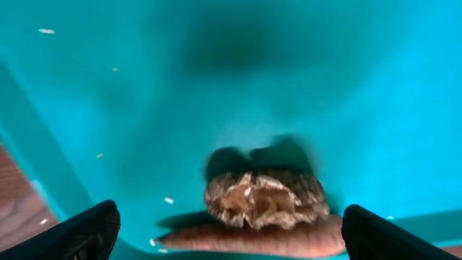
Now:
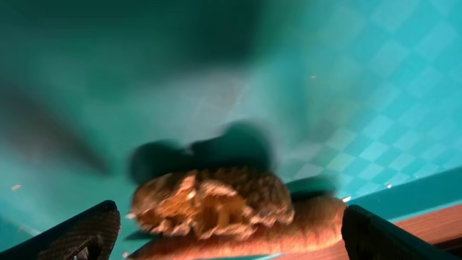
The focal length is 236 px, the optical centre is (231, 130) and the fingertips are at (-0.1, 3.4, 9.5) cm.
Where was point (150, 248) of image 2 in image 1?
[176, 232]
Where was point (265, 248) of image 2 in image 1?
[273, 247]
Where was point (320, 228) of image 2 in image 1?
[322, 234]
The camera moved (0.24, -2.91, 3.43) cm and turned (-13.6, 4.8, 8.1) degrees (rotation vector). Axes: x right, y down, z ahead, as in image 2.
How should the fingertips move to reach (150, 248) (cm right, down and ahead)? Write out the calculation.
Same point in image 1: (176, 232)
Lens distortion: small
Corrected for the turn = (176, 232) rotated by (13.6, -4.8, -8.1) degrees = (170, 180)
Disparity in y = 180 - 248 = -68 px
Pixels from centre = 180 - 130 = 50 px
Depth = (focal length * move down - pixels from centre * move ahead) / disparity = (236 * (-2.91) - 50 * 3.43) / (-68) = (-686.76 - 171.5) / (-68) = -858.26 / (-68) = 12.6 cm
Right of the camera = (x - centre x) * depth / focal length = (150 - 231) * 12.6 / 236 = -4.3 cm
Down from the camera = (y - centre y) * depth / focal length = (248 - 130) * 12.6 / 236 = 6.3 cm
Offset = (right, down, depth) - fingertips = (-4.3, 6.3, 12.6) - (-0.1, 3.4, 9.5) = (-4.2, 2.9, 3.1) cm
Between the fingers? no
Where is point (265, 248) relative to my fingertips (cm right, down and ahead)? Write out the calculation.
Same point in image 1: (273, 247)
Lens distortion: small
Corrected for the turn = (273, 247) rotated by (13.6, -4.8, -8.1) degrees = (261, 178)
Disparity in y = 178 - 248 = -70 px
Pixels from centre = 178 - 130 = 48 px
Depth = (focal length * move down - pixels from centre * move ahead) / disparity = (236 * (-2.91) - 48 * 3.43) / (-70) = (-686.76 - 164.64) / (-70) = -851.4 / (-70) = 12.2 cm
Right of the camera = (x - centre x) * depth / focal length = (265 - 231) * 12.2 / 236 = 1.8 cm
Down from the camera = (y - centre y) * depth / focal length = (248 - 130) * 12.2 / 236 = 6.1 cm
Offset = (right, down, depth) - fingertips = (1.8, 6.1, 12.2) - (-0.1, 3.4, 9.5) = (1.9, 2.7, 2.7) cm
Between the fingers? no
